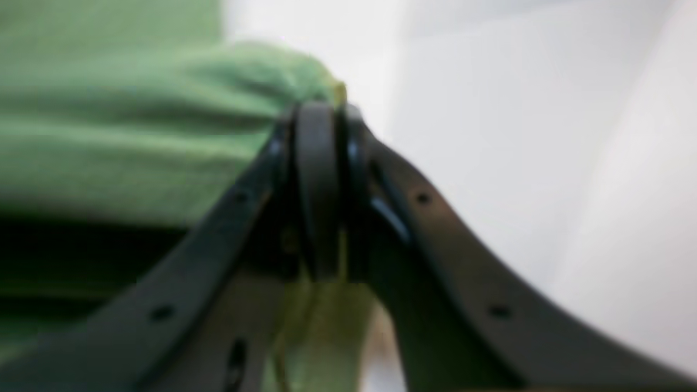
1. More than 30 centimetres between the camera and the point at (480, 162)? True or false?
False
2. More than 15 centimetres between the camera and the point at (400, 140)? True or false?
True
3. More than 2 centimetres between the camera and the point at (99, 348)? True or false?
True
4. More than 40 centimetres between the camera and the point at (508, 28)? True or false?
False
5. More than 30 centimetres between the camera and the point at (2, 283)? True or false?
False
